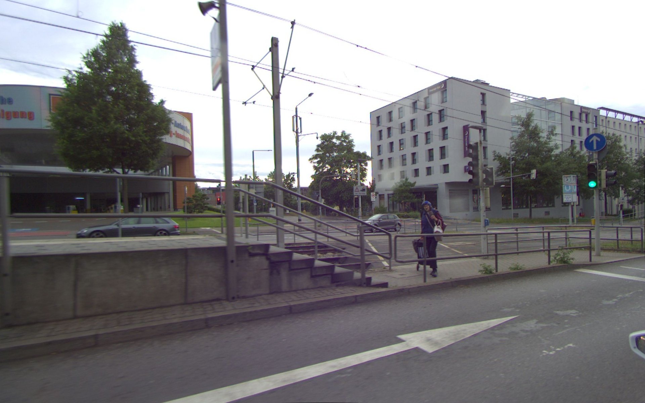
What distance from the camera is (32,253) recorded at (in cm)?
366

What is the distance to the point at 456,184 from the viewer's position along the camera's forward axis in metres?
54.2

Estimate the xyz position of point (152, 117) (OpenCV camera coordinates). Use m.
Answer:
(-11.78, -5.63, 22.52)

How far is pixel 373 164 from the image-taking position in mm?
68216

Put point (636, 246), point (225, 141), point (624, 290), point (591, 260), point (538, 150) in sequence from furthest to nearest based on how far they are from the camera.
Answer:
1. point (538, 150)
2. point (636, 246)
3. point (591, 260)
4. point (624, 290)
5. point (225, 141)

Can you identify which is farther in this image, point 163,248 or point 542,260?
point 542,260

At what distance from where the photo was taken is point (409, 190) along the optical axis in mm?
59458

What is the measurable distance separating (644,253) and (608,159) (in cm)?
6446

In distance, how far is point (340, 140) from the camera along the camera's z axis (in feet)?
187

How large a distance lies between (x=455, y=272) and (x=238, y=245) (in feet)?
16.6

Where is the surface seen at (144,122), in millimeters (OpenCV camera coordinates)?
(-12141, -5242, 22204)

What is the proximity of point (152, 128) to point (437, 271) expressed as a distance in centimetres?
2176

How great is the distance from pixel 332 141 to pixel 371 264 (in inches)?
1862

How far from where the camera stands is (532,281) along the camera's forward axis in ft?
21.7

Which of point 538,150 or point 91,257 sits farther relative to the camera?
point 538,150

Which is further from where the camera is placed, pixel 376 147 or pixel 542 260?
pixel 376 147

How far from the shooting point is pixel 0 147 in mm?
50459

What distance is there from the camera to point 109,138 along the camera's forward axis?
68.6ft

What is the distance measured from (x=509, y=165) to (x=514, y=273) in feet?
164

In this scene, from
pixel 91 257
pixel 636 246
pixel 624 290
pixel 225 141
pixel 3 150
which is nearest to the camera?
pixel 91 257

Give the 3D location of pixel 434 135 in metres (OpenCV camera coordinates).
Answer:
(17.86, -10.76, 53.89)

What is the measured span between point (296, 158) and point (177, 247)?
26661 millimetres

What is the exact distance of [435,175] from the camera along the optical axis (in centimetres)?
5391
